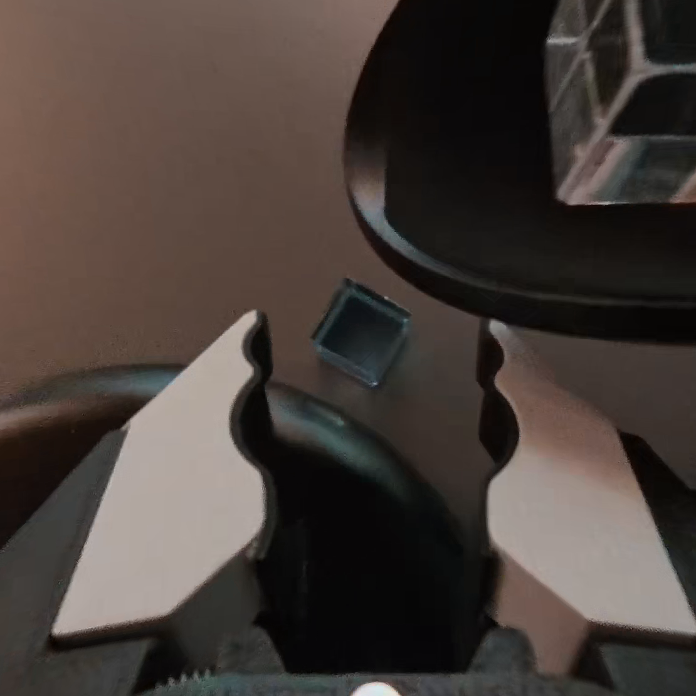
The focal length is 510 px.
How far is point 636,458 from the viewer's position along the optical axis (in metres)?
0.083

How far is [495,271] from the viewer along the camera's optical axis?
9.2 cm

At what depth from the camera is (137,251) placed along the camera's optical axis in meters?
0.197

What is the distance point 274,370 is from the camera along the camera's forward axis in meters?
0.184

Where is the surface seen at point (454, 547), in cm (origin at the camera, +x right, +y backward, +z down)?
(3.3, -14.9, 6.1)

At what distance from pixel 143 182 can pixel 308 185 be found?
0.063m

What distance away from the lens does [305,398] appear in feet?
0.545

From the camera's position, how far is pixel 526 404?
0.097 metres

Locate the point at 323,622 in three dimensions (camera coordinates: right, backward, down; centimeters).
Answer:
(-0.6, -13.7, 7.6)

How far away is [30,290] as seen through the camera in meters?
0.196

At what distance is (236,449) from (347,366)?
0.271 feet

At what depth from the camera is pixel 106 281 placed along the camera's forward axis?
19.5 cm

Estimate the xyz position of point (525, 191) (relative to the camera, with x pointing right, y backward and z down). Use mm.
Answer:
(37, -103, -32)

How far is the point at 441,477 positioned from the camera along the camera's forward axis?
6.74 inches
